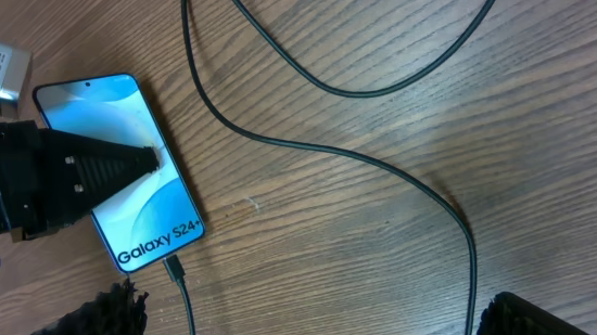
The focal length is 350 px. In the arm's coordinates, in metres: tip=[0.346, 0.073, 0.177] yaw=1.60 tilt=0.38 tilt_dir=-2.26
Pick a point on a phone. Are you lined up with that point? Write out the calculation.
Phone: at (147, 219)
Going straight down, the gripper lands at: (393, 185)
Gap right in the picture ≈ -0.202 m
Gap up in the picture ≈ -0.035 m
Picture right, in the arm's axes = (cos(yaw), sin(yaw)) = (cos(1.60), sin(1.60)) = (-0.029, 1.000)
Picture up, in the arm's axes = (-sin(yaw), cos(yaw)) = (-1.000, -0.029)
Move = gap right * picture right + gap up * picture up = -0.202 * (-0.029, 1.000) + (-0.035) * (-1.000, -0.029) = (0.041, -0.201) m
Goal = tip + move = (0.346, 0.073) + (0.041, -0.201) = (0.387, -0.128) m
Distance to move = sqrt(0.041^2 + (-0.201)^2) = 0.205 m
Lined up (within 0.02 m)? 0.205 >= 0.02, so no
